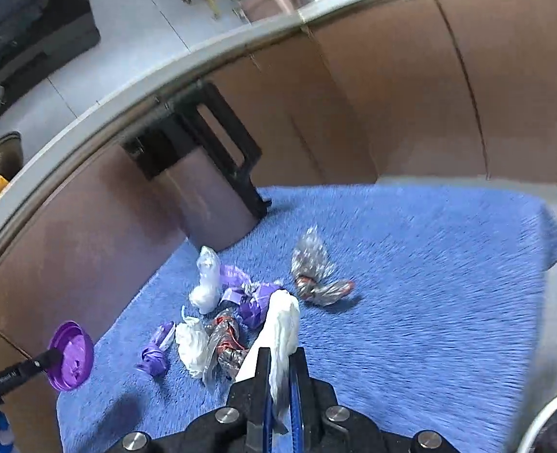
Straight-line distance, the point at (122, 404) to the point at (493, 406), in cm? My estimate is 42 cm.
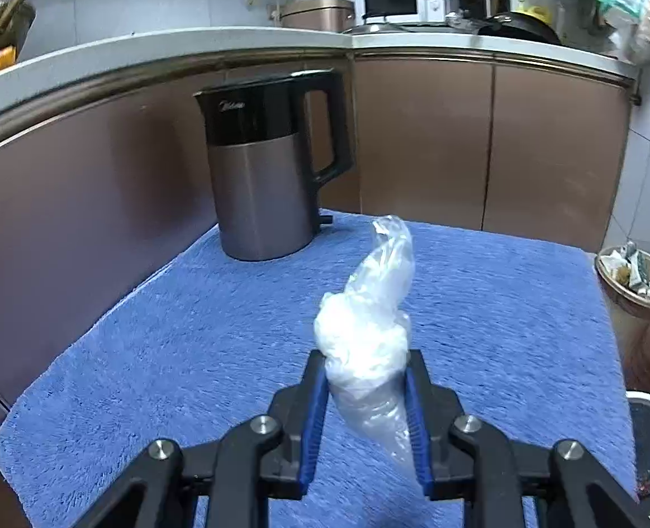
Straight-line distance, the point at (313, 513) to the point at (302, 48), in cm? My estimate is 88 cm.
